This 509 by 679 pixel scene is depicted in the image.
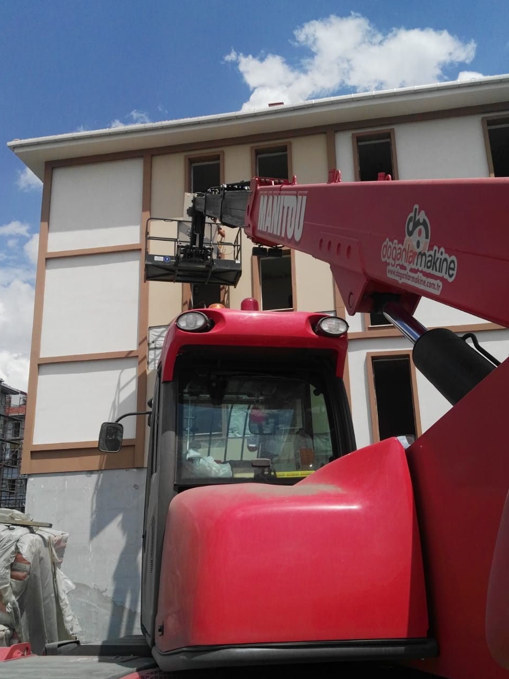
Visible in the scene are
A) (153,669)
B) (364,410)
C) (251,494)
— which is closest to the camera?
(251,494)

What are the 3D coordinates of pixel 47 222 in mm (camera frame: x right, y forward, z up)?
(-4960, 15017, 2789)

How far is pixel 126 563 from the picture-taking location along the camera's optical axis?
39.8 ft

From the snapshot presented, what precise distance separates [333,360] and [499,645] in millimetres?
2491

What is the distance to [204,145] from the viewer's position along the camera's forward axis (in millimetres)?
14907

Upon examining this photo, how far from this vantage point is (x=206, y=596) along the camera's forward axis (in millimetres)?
1966

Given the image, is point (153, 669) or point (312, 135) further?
point (312, 135)

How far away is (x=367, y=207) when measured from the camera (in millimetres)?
2975

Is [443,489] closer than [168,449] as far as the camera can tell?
Yes

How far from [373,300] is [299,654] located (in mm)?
1832

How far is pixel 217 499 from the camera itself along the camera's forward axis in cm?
221

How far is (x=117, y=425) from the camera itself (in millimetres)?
4551

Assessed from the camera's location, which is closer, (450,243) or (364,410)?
(450,243)

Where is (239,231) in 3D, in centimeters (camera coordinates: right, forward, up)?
(-30, 1278, 222)

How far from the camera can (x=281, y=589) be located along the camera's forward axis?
1925mm

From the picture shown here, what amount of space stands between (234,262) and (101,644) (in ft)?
27.5

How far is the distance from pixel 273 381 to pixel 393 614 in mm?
1858

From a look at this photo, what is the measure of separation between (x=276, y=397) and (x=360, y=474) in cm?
146

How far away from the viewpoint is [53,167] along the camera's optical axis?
1551 cm

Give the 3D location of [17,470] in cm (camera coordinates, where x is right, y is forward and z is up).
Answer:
(-2287, 6029, -1263)

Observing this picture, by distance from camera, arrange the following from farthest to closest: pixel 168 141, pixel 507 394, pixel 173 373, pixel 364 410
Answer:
pixel 168 141, pixel 364 410, pixel 173 373, pixel 507 394

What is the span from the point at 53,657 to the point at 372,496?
119 inches

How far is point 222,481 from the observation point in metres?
3.28
